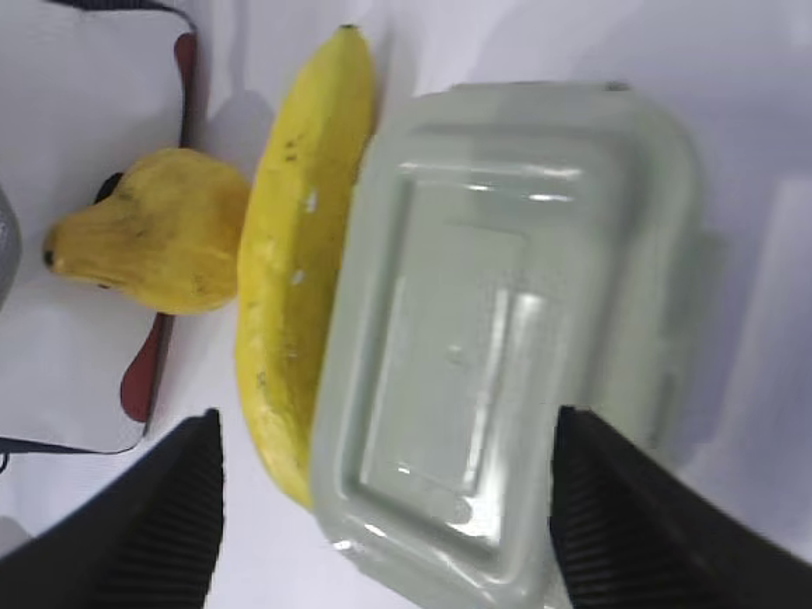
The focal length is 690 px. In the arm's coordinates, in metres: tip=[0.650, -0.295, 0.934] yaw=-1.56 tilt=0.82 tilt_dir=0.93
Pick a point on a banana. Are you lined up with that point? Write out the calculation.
Banana: pixel (296, 253)
Going straight down, the gripper lands at: (536, 421)
Error right in the image ≈ -0.116 m
Error up in the image ≈ 0.053 m
Image right, in the arm's axes = (cos(yaw), sin(yaw)) = (cos(-1.56), sin(-1.56)) = (0.011, -1.000)
Image up, in the arm's axes = (-sin(yaw), cos(yaw)) = (1.000, 0.011)
Move = error right × image right + error up × image up = -0.116 × (0.011, -1.000) + 0.053 × (1.000, 0.011) = (0.052, 0.117) m
New position = tip + move = (0.650, -0.295) + (0.052, 0.117) = (0.702, -0.178) m
Distance to move = √(0.052² + 0.117²) = 0.128 m
Lined up (within 0.02 m)? 0.128 ≥ 0.02, so no
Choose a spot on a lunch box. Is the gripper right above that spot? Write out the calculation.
Lunch box: pixel (501, 350)
Going straight down, the gripper lands at: (536, 421)
Error right in the image ≈ -0.010 m
Error up in the image ≈ 0.018 m
Image right, in the arm's axes = (cos(yaw), sin(yaw)) = (cos(-1.56), sin(-1.56)) = (0.011, -1.000)
Image up, in the arm's axes = (-sin(yaw), cos(yaw)) = (1.000, 0.011)
Move = error right × image right + error up × image up = -0.010 × (0.011, -1.000) + 0.018 × (1.000, 0.011) = (0.018, 0.010) m
New position = tip + move = (0.650, -0.295) + (0.018, 0.010) = (0.668, -0.285) m
Distance to move = √(0.018² + 0.010²) = 0.021 m
Lined up (within 0.02 m)? 0.021 ≥ 0.02, so no
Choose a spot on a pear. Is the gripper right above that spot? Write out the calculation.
Pear: pixel (154, 232)
Going straight down, the gripper lands at: (536, 421)
Error right in the image ≈ -0.172 m
Error up in the image ≈ 0.064 m
Image right, in the arm's axes = (cos(yaw), sin(yaw)) = (cos(-1.56), sin(-1.56)) = (0.011, -1.000)
Image up, in the arm's axes = (-sin(yaw), cos(yaw)) = (1.000, 0.011)
Move = error right × image right + error up × image up = -0.172 × (0.011, -1.000) + 0.064 × (1.000, 0.011) = (0.062, 0.173) m
New position = tip + move = (0.650, -0.295) + (0.062, 0.173) = (0.712, -0.122) m
Distance to move = √(0.062² + 0.173²) = 0.184 m
Lined up (within 0.02 m)? 0.184 ≥ 0.02, so no
